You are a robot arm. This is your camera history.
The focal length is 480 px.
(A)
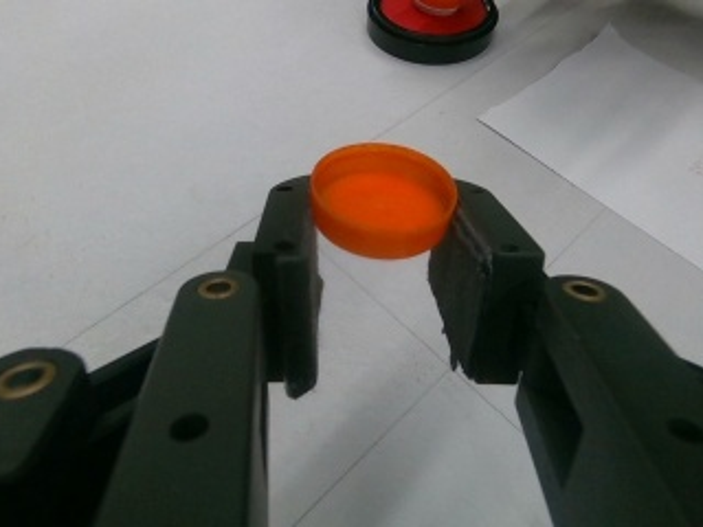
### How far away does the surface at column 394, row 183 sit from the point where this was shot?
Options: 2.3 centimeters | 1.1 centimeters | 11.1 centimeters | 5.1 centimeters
11.1 centimeters

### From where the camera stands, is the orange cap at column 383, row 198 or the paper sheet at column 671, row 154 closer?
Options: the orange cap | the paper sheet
the orange cap

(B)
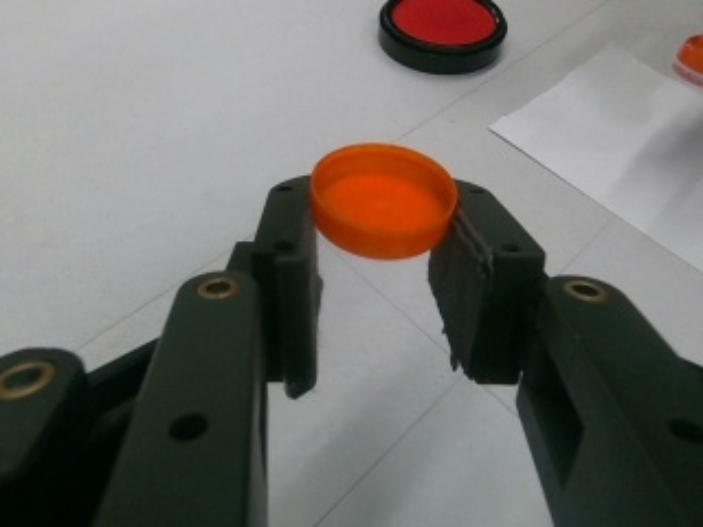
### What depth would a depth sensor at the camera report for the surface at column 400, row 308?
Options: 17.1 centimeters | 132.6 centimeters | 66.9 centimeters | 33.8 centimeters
17.1 centimeters

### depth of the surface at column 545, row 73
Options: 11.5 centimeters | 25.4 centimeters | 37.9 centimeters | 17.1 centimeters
25.4 centimeters

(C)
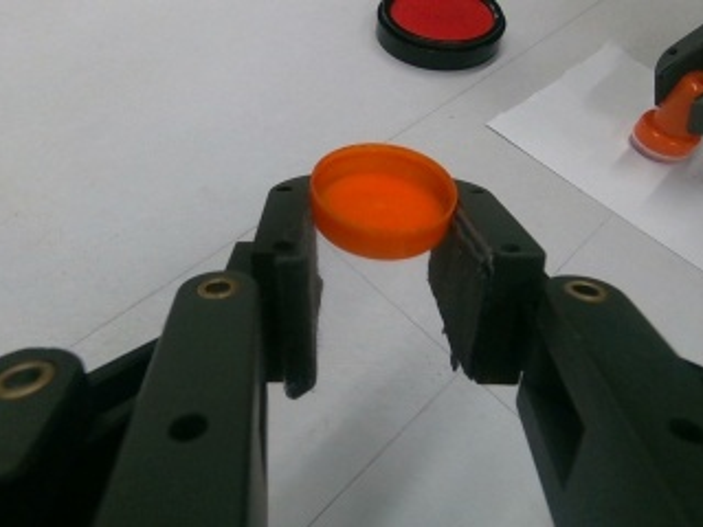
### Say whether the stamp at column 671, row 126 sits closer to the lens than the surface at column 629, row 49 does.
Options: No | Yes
Yes

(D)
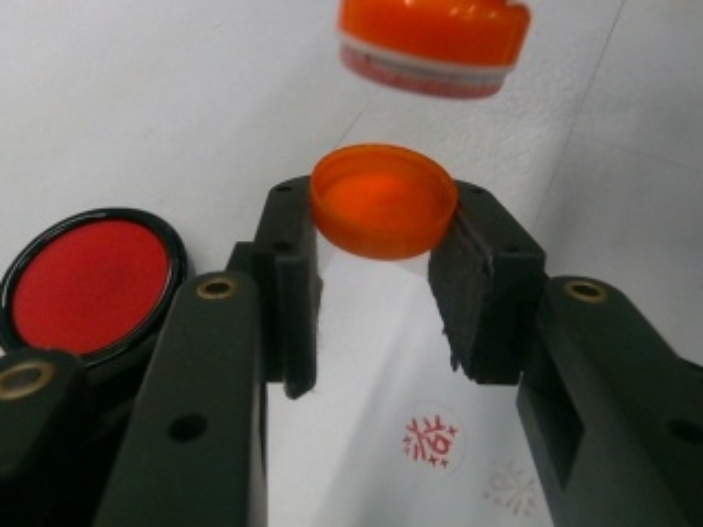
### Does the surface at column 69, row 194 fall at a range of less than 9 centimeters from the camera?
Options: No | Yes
No

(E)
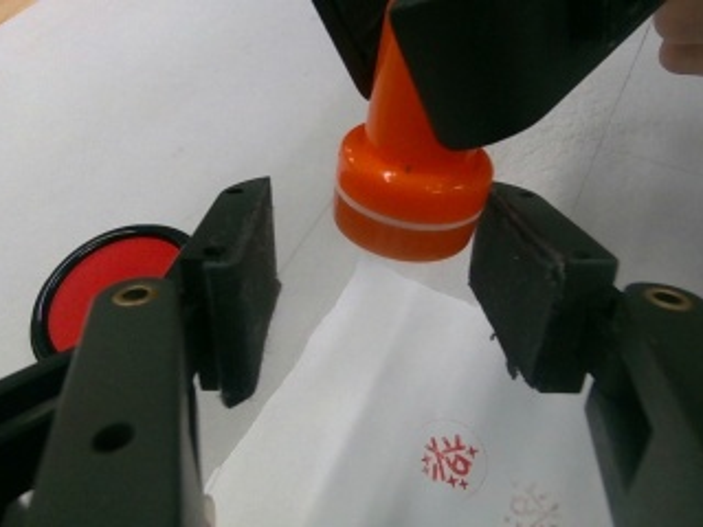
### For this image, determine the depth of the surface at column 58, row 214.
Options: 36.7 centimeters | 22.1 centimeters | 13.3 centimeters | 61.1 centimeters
22.1 centimeters

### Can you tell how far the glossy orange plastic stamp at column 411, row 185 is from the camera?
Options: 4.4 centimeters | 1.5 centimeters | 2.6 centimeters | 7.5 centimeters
7.5 centimeters

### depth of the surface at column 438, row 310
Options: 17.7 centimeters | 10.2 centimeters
17.7 centimeters

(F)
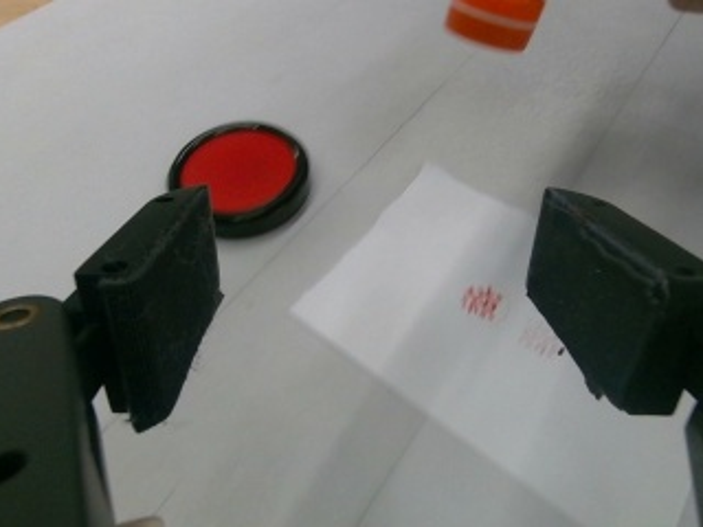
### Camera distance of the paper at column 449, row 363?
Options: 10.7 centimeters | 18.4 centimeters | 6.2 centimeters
18.4 centimeters

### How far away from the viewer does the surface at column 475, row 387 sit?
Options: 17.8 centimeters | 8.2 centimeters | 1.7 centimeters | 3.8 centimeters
17.8 centimeters

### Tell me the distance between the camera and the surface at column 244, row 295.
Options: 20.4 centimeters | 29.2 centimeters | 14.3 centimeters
20.4 centimeters

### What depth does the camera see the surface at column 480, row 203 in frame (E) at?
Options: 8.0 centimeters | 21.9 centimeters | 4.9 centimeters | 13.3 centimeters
8.0 centimeters

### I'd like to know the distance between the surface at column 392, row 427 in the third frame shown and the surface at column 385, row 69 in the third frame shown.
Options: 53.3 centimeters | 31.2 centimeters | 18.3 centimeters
18.3 centimeters

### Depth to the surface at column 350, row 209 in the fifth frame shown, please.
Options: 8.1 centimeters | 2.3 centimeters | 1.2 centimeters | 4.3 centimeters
8.1 centimeters

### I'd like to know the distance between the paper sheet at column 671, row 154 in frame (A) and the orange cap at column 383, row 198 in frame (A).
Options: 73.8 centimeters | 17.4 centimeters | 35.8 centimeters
17.4 centimeters

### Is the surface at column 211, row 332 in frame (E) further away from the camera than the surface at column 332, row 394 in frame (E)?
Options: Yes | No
No

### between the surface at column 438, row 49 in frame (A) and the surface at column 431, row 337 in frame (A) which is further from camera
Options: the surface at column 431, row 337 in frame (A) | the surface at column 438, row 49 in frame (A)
the surface at column 438, row 49 in frame (A)

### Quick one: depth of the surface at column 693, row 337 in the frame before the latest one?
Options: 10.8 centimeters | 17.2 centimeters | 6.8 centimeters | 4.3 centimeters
6.8 centimeters

